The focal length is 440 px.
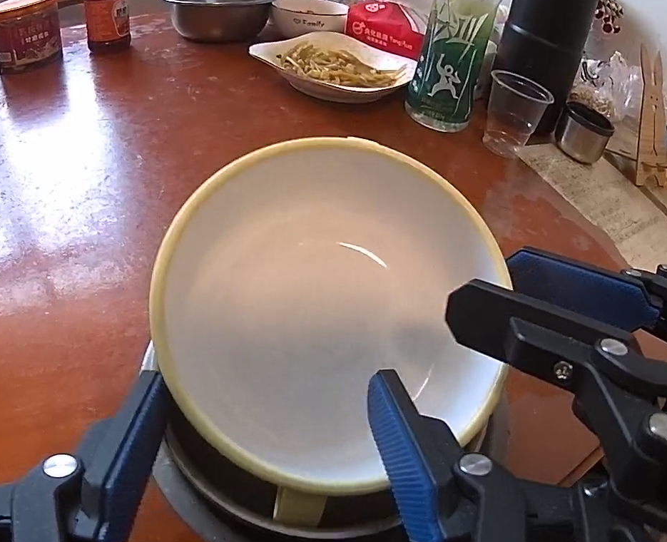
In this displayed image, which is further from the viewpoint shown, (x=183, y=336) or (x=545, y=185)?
(x=545, y=185)

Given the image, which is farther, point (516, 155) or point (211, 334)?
point (516, 155)

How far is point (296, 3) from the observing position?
557mm

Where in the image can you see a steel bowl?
(216,11)

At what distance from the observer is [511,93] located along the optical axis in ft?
1.171

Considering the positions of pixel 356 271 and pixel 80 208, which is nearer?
pixel 356 271

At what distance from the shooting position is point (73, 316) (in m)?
0.205

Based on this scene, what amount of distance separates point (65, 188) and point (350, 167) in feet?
0.774

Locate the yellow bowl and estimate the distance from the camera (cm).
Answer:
(312, 282), 15.6 cm

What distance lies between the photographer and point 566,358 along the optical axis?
3.56 inches

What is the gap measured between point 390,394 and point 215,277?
0.070 m

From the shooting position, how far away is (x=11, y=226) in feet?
0.786

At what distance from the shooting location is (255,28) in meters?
0.531

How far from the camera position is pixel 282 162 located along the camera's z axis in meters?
0.148

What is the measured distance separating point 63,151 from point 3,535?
338 millimetres

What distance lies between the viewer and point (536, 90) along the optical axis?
38.9 centimetres

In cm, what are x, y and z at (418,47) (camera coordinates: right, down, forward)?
(10.7, -26.0, 46.1)

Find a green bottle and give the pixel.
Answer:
(455, 38)

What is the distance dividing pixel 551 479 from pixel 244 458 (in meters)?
0.173

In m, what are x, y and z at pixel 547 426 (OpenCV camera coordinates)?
(0.121, 0.085, 0.212)

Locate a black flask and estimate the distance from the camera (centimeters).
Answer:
[553,3], 36.1 centimeters
